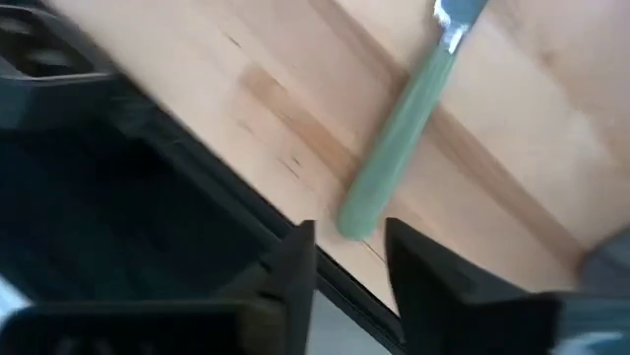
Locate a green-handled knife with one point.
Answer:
(400, 133)

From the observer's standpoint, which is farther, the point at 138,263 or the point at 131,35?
the point at 138,263

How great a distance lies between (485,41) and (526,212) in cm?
8.0

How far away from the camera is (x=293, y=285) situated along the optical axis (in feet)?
0.21

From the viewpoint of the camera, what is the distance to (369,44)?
137 mm

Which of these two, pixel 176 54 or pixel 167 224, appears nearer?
pixel 176 54

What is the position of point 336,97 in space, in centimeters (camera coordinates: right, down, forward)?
(0.7, -3.7, 14.6)

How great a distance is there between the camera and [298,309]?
70 millimetres

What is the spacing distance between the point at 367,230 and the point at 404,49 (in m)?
0.09

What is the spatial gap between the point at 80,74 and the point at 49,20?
0.121 feet

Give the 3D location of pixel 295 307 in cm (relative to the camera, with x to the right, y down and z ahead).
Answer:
(-0.5, 2.7, 6.7)

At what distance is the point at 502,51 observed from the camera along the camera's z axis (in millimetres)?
130

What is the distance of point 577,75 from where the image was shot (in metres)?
0.13

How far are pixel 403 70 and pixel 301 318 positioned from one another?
109 mm

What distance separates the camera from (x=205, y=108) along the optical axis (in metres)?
0.16

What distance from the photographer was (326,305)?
18.9cm

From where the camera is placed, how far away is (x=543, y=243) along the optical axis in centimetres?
15.3

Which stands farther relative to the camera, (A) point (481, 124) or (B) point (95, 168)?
(B) point (95, 168)
